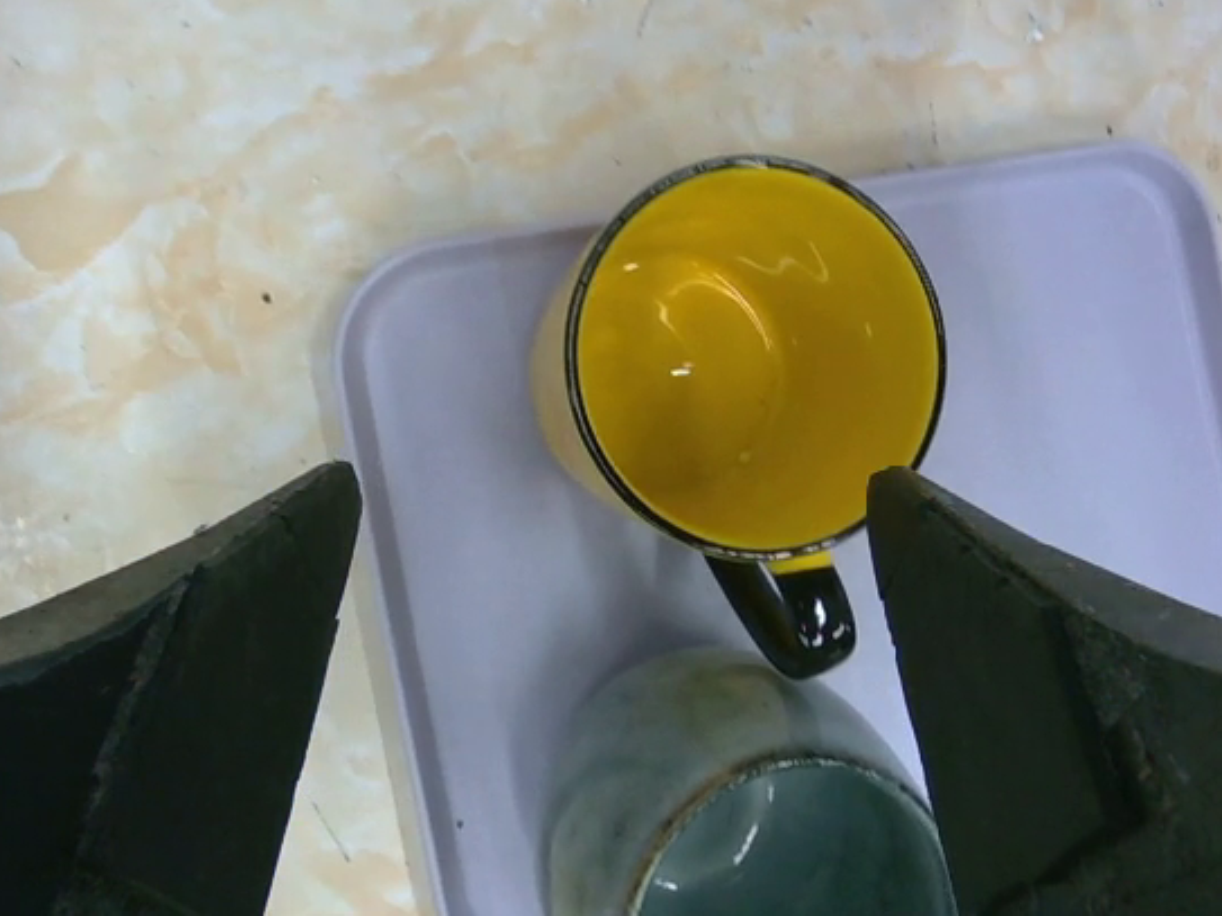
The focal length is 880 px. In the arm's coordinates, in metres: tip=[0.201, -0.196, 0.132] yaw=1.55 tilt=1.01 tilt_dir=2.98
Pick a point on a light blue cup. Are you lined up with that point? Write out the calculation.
Light blue cup: pixel (804, 838)
Spot straight below the gripper: (531, 490)
Error right in the image ≈ 0.075 m
Error up in the image ≈ -0.097 m
Image right, in the arm's axes = (cos(yaw), sin(yaw)) = (cos(1.55), sin(1.55)) = (0.021, 1.000)
Image up, in the arm's axes = (-sin(yaw), cos(yaw)) = (-1.000, 0.021)
Move = error right × image right + error up × image up = 0.075 × (0.021, 1.000) + (-0.097) × (-1.000, 0.021) = (0.099, 0.073) m
Goal = tip + move = (0.201, -0.196) + (0.099, 0.073) = (0.300, -0.123) m
Length of the move = √(0.099² + 0.073²) = 0.123 m
Lined up (within 0.02 m)? 0.123 ≥ 0.02, so no
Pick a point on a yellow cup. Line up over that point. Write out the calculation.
Yellow cup: pixel (739, 354)
Spot straight below the gripper: (531, 490)
Error right in the image ≈ 0.063 m
Error up in the image ≈ 0.041 m
Image right, in the arm's axes = (cos(yaw), sin(yaw)) = (cos(1.55), sin(1.55)) = (0.021, 1.000)
Image up, in the arm's axes = (-sin(yaw), cos(yaw)) = (-1.000, 0.021)
Move = error right × image right + error up × image up = 0.063 × (0.021, 1.000) + 0.041 × (-1.000, 0.021) = (-0.040, 0.064) m
Goal = tip + move = (0.201, -0.196) + (-0.040, 0.064) = (0.161, -0.132) m
Length of the move = √((-0.040)² + 0.064²) = 0.075 m
Lined up before moving (within 0.02 m)? 0.075 ≥ 0.02, so no
